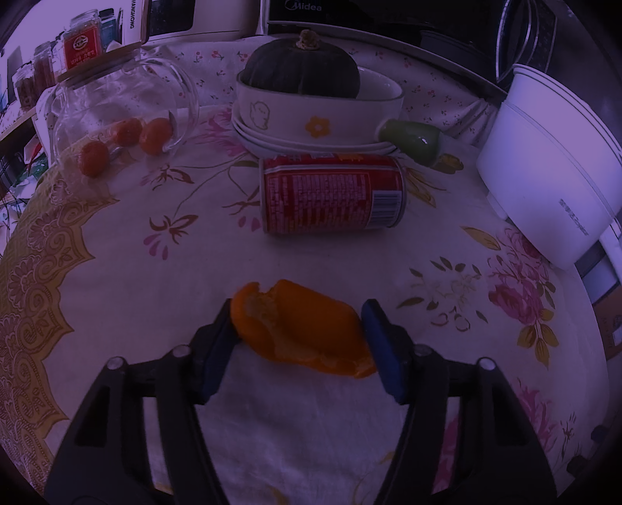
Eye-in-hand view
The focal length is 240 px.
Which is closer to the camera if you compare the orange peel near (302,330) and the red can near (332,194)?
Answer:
the orange peel
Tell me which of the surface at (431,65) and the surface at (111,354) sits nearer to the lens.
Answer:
the surface at (111,354)
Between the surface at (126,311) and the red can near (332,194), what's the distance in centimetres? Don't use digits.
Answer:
fourteen centimetres
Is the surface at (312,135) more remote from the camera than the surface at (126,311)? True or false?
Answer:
true
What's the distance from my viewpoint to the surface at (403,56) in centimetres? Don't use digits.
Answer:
twenty-three centimetres
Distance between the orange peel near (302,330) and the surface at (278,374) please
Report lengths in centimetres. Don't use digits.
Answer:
three centimetres
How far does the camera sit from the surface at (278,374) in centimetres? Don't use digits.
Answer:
ten centimetres
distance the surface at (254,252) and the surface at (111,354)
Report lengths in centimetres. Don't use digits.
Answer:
eleven centimetres
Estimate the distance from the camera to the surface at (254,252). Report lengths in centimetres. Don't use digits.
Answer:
fifteen centimetres
